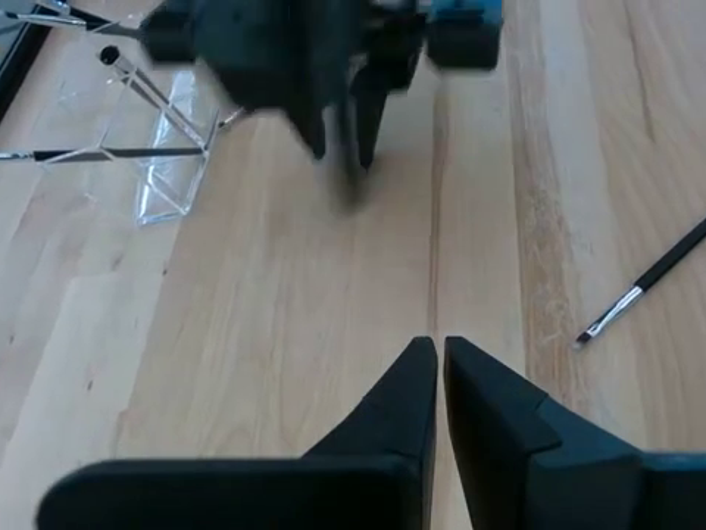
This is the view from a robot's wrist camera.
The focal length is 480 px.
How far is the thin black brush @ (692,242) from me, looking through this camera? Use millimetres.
About 201 mm from the camera.
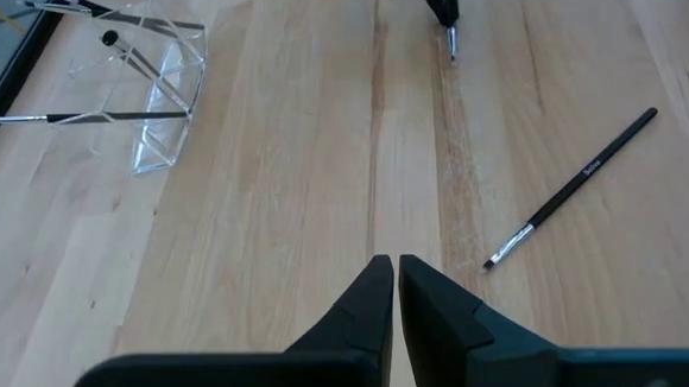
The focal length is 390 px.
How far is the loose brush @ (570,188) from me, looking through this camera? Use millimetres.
About 217 mm from the camera.
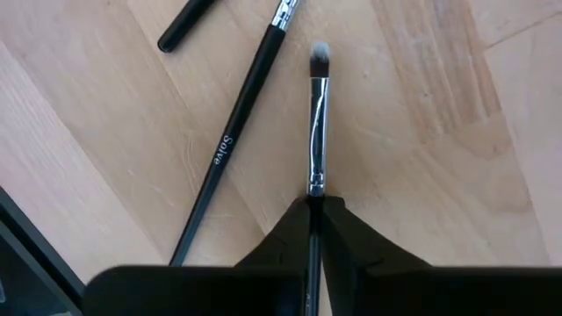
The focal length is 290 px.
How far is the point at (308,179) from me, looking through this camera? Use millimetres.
About 101 mm from the camera.
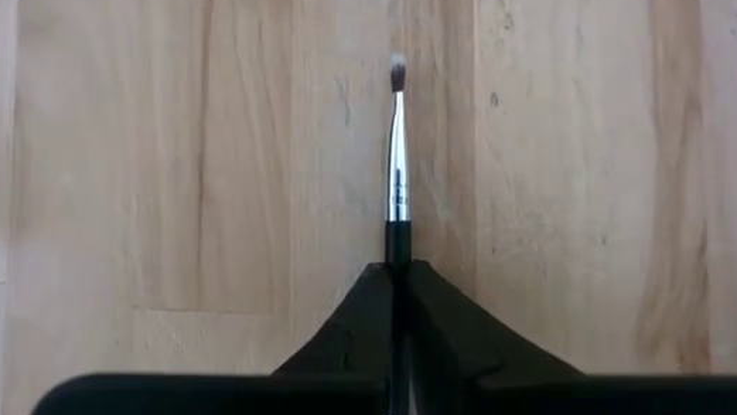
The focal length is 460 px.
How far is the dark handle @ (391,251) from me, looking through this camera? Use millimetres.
About 72 mm from the camera.
